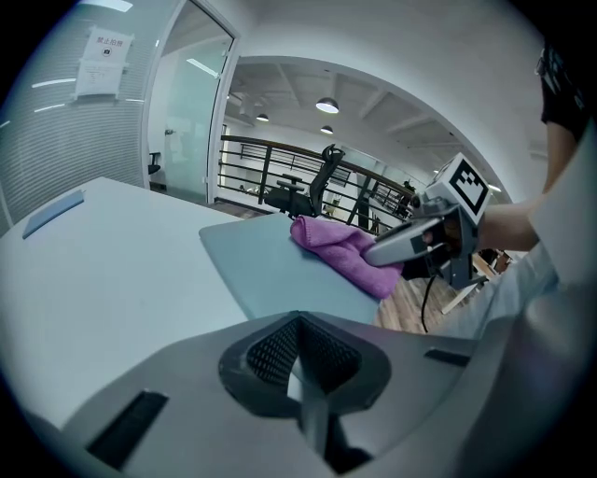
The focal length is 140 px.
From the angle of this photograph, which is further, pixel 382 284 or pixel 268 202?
pixel 268 202

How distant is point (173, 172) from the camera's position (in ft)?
5.54

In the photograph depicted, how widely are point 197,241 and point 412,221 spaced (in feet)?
1.01

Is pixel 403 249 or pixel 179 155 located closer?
pixel 403 249

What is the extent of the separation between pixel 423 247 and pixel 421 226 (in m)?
0.03

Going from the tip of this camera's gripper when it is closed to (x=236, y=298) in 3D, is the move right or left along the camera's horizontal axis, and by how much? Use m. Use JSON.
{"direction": "left", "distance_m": 0.065}

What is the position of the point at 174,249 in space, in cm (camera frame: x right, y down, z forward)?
(-15.5, 1.1, 14.4)

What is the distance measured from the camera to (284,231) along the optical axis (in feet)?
0.71

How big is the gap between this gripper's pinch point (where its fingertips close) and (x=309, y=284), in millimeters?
41

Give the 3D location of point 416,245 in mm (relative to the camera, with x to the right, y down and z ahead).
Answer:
(135, 5, 132)

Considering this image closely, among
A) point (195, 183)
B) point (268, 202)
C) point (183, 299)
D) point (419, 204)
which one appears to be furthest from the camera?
point (195, 183)

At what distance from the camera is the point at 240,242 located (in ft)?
0.57

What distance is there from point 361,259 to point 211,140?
220.7 cm

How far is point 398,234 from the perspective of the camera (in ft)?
0.49

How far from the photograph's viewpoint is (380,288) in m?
0.15

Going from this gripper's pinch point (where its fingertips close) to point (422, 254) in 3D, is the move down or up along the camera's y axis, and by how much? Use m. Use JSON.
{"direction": "up", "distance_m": 0.038}

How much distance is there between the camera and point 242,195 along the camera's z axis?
86.04 inches

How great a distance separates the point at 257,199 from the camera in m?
2.21

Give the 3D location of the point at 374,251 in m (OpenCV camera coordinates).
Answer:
(0.093, 0.013, 0.157)

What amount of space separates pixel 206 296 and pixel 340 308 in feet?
0.44

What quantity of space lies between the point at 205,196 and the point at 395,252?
2.38 m

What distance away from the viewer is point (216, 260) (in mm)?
143

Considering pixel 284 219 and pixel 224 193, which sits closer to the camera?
pixel 284 219

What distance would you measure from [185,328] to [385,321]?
147.6 centimetres

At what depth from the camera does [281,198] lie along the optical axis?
1344 mm

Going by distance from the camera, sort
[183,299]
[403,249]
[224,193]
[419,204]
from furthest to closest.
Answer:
[224,193]
[419,204]
[403,249]
[183,299]

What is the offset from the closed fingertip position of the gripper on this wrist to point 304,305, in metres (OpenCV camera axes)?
(-0.001, 0.009, 0.018)
